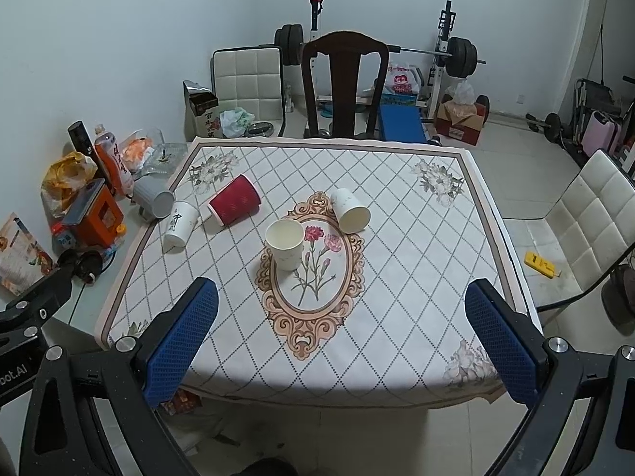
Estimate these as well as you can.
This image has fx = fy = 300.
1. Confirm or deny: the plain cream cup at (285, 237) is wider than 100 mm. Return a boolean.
False
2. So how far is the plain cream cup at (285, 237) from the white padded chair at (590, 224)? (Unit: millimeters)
1135 mm
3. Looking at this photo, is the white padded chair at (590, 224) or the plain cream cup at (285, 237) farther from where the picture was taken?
The white padded chair
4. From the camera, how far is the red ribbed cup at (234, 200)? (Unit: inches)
26.0 in
